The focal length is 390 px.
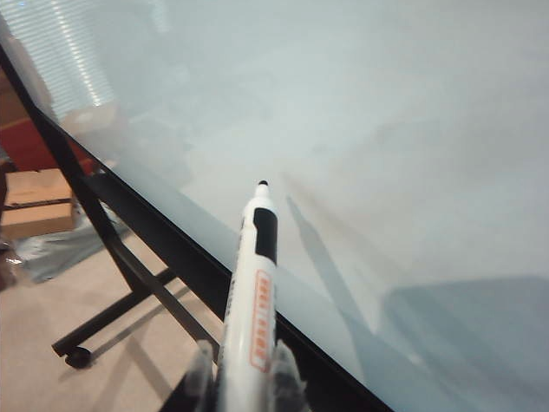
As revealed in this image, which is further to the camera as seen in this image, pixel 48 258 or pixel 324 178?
pixel 48 258

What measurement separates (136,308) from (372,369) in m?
1.207

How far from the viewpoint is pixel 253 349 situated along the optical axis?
0.327ft

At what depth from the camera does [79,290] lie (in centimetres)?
143.1

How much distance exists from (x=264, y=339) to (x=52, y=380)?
131.9cm

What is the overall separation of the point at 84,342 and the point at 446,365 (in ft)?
4.262

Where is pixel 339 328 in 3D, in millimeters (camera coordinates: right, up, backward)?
(44, -82, -265)

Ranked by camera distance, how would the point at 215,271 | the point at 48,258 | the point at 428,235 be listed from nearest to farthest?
the point at 428,235 → the point at 215,271 → the point at 48,258

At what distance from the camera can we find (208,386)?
3.27 inches

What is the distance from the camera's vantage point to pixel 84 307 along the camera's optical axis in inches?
53.56

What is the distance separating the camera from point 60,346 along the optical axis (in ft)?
3.793

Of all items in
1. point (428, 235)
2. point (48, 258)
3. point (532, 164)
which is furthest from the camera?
point (48, 258)

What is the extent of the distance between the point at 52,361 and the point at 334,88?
1.356 meters

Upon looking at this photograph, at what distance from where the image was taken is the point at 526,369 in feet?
0.513

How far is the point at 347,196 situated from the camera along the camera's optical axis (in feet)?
0.634

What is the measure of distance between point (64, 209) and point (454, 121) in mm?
1686

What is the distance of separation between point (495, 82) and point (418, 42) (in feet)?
0.092

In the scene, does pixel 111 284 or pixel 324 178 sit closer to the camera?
pixel 324 178

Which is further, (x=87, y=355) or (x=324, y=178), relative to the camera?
(x=87, y=355)

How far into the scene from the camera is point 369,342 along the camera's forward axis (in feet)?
0.790

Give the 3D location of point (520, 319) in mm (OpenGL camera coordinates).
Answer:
(92, -43, -148)

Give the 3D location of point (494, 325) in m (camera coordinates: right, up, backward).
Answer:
(0.089, -0.048, -0.159)

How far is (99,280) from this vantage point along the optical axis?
145.7 cm
